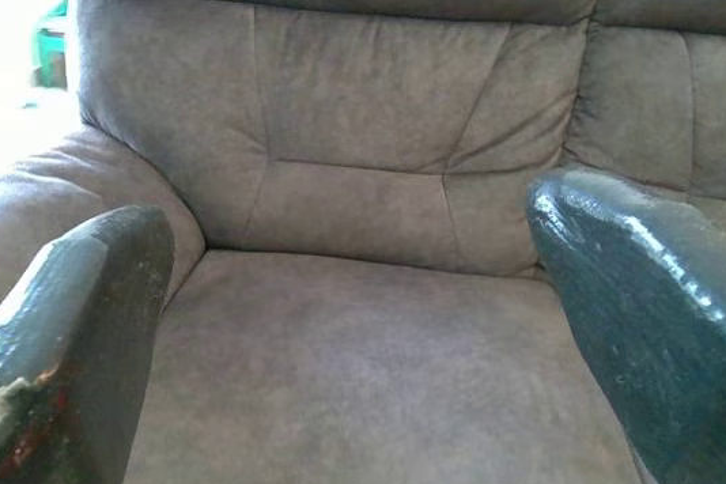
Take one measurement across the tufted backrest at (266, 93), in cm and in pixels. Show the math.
Actual size ≈ 63.7 cm
Edge pixels: (80, 93), (574, 93)
Size in the image = 574 - 80 = 494 px
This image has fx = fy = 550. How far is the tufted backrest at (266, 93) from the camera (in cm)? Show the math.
Depth = focal length · actual size / size in the image = 550 · 63.7 / 494 = 70.9 cm
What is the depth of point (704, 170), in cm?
63.3
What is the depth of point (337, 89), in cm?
67.1
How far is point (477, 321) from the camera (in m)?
0.593
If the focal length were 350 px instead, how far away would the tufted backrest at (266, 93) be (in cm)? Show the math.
Depth = focal length · actual size / size in the image = 350 · 63.7 / 494 = 45.1 cm
